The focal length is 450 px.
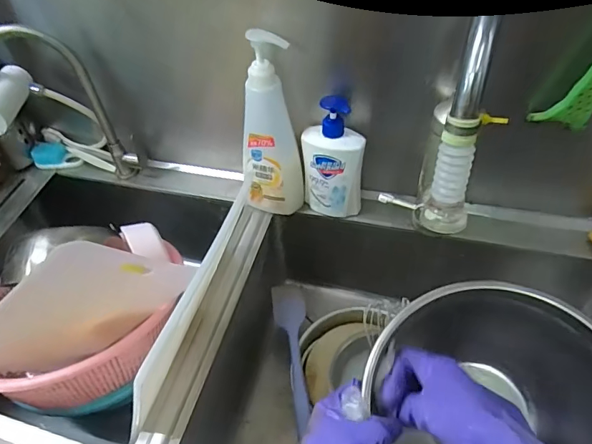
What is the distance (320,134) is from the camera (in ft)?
2.109

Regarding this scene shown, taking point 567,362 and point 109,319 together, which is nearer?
point 567,362

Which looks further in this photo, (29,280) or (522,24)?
(522,24)

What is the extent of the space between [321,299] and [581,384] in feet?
1.654

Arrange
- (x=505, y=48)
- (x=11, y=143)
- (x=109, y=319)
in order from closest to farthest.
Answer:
(x=109, y=319), (x=505, y=48), (x=11, y=143)

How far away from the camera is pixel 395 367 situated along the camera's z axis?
1.318 ft

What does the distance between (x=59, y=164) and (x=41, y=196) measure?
0.093 meters

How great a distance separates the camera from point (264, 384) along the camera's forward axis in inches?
29.47

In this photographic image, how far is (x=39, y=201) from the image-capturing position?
805 millimetres

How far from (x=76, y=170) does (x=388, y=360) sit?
2.322ft

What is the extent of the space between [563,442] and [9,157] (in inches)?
37.28

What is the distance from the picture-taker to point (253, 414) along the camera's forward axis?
2.365 feet

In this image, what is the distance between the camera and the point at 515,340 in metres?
0.464

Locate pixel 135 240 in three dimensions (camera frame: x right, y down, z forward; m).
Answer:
(-0.244, 0.029, 0.672)

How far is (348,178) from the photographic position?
659 mm

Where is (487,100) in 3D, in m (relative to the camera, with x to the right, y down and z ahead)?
(0.298, -0.190, 0.723)

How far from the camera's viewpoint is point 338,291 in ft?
2.868

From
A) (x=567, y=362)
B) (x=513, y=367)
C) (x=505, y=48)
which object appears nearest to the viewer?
(x=567, y=362)

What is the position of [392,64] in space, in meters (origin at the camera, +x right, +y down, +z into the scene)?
(0.163, -0.266, 0.773)

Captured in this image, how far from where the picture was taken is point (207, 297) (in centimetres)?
63.5

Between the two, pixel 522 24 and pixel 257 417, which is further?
pixel 257 417

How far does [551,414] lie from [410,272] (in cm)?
32.7

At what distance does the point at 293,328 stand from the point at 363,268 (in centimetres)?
16.2
